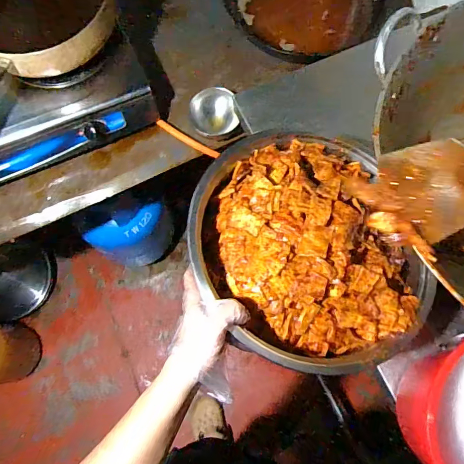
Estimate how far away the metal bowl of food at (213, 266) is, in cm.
47.6
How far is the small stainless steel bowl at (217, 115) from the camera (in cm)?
81.9
